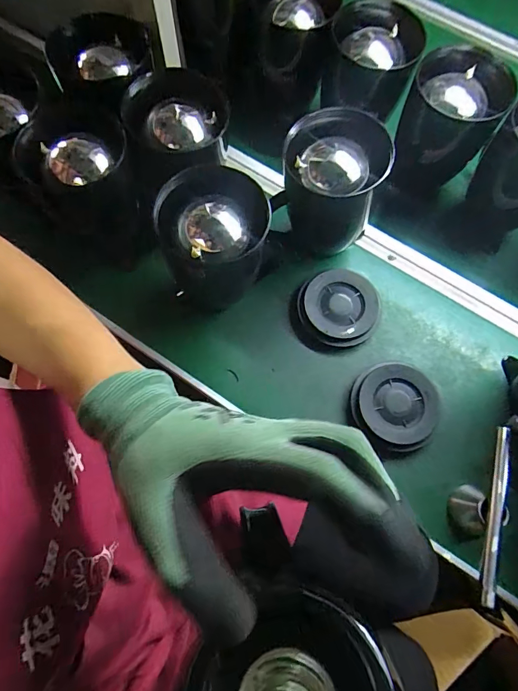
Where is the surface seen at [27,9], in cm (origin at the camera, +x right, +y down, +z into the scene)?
(-43.3, -62.8, 78.0)

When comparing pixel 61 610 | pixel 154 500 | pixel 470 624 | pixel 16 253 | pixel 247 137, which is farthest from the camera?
pixel 247 137

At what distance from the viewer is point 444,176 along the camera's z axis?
649 mm

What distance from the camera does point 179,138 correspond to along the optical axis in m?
0.539

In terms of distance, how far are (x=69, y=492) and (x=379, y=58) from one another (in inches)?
26.22

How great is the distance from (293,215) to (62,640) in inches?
19.97

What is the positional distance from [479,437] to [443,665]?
280mm

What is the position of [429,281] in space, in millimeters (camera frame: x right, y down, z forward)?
(272, -102, 665)

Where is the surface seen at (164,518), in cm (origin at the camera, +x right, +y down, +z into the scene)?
(-4.1, 7.5, 18.0)

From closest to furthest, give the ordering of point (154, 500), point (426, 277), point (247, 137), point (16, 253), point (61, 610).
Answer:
1. point (154, 500)
2. point (61, 610)
3. point (16, 253)
4. point (426, 277)
5. point (247, 137)

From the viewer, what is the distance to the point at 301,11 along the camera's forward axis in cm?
60.3

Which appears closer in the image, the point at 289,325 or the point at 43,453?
the point at 43,453

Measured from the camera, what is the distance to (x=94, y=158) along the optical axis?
51.7 centimetres

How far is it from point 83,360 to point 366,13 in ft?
2.082

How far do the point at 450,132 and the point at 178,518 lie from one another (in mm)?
633

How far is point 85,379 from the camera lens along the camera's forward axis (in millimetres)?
247

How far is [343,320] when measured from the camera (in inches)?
24.01

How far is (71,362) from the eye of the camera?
0.249m

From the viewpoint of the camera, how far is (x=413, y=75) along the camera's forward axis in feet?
1.916

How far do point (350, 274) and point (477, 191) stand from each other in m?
0.239

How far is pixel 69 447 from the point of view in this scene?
0.309 m

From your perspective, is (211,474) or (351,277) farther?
(351,277)

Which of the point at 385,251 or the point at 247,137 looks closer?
the point at 385,251
